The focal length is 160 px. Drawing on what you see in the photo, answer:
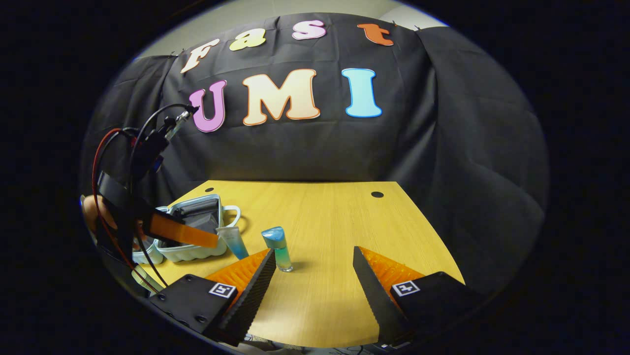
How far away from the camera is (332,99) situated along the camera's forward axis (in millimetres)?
619

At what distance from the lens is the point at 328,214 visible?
52.6 centimetres

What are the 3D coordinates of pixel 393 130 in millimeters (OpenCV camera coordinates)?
(379, -281, 649)

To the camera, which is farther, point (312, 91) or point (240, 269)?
point (312, 91)

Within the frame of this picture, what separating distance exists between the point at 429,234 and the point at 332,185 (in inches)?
19.19

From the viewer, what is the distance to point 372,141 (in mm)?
674

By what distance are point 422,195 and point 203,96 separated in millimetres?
1429

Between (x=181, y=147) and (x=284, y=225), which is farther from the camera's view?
(x=181, y=147)

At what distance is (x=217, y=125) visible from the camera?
0.666m

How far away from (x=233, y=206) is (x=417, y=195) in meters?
0.912

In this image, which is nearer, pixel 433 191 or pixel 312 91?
pixel 312 91

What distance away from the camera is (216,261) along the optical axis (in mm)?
318

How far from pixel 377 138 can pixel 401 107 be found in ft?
0.771

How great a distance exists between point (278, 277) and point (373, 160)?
0.661 m

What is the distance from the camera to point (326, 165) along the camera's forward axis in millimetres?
738

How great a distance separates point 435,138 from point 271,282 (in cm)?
99.7

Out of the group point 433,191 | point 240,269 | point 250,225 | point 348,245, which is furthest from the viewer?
point 433,191

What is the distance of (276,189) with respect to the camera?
2.378 ft

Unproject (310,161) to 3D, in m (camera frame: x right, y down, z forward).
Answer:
(-0.020, -0.111, 0.737)

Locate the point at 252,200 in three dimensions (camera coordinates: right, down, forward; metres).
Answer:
(-0.263, 0.086, 0.627)

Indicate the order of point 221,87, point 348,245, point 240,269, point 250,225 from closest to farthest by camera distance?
1. point 240,269
2. point 348,245
3. point 250,225
4. point 221,87

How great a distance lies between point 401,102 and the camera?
0.594 meters

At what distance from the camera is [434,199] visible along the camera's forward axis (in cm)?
71.5
